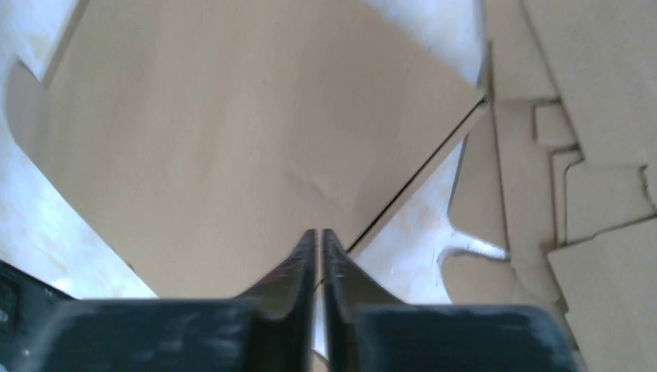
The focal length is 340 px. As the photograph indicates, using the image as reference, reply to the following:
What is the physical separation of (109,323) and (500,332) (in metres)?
0.037

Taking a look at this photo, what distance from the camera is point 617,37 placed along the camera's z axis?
18.6 cm

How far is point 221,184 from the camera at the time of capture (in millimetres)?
217

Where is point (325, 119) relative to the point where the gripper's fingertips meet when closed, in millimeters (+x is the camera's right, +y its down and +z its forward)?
(2, -60, 44)

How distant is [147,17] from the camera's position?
0.723 ft

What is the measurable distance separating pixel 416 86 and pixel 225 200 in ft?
0.443

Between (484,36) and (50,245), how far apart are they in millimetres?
452

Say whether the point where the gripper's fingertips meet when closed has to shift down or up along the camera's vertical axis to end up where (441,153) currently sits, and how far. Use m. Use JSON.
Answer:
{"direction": "up", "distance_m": 0.039}

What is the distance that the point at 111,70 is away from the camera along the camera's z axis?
0.762 feet

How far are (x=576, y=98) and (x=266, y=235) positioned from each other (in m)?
0.203

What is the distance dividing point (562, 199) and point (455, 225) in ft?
0.221

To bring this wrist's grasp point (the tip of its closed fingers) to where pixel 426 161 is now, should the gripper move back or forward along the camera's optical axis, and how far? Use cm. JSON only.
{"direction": "forward", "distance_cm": 3.2}

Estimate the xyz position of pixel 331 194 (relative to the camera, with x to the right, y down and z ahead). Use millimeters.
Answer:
(2, 3, 196)

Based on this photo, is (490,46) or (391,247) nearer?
(490,46)

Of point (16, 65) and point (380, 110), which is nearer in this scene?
point (380, 110)

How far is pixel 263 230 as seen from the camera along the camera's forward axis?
0.695 feet

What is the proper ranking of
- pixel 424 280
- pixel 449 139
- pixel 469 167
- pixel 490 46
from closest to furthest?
pixel 449 139, pixel 490 46, pixel 469 167, pixel 424 280

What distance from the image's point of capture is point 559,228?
212mm

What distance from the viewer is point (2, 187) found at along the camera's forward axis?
14.25 inches

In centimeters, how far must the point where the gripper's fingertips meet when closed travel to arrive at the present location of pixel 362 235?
5.4

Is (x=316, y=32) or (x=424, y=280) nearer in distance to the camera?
(x=316, y=32)

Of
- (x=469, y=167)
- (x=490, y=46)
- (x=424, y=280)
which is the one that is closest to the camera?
(x=490, y=46)

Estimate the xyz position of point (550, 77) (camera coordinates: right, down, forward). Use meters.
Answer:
(0.132, -0.066, 0.198)

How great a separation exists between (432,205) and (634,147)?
120mm

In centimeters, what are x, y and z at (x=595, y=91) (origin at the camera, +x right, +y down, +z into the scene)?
(15.5, -5.6, 19.2)

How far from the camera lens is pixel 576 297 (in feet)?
0.679

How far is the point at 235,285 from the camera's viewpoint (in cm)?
22.3
